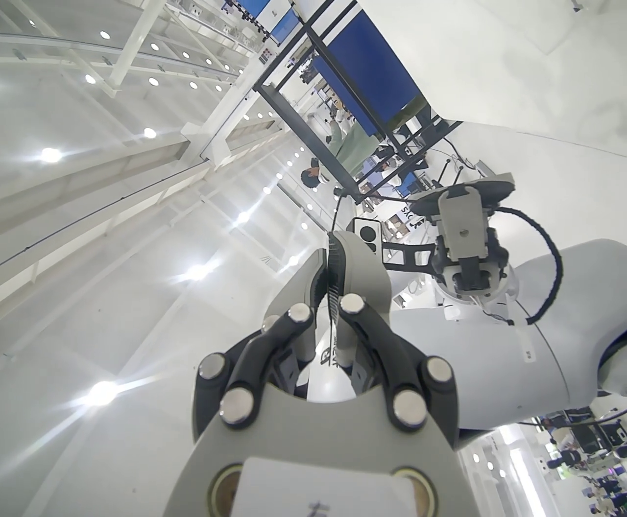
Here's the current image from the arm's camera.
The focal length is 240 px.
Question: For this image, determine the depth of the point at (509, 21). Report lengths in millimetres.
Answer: Roughly 216 millimetres

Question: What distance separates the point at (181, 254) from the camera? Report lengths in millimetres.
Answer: Roughly 3418 millimetres

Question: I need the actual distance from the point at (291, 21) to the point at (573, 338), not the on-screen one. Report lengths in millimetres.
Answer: Roughly 6060 millimetres

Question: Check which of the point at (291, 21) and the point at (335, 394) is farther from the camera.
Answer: The point at (291, 21)

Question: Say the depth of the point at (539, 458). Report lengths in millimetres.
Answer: Roughly 3105 millimetres

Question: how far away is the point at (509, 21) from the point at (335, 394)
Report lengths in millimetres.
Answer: Roughly 535 millimetres

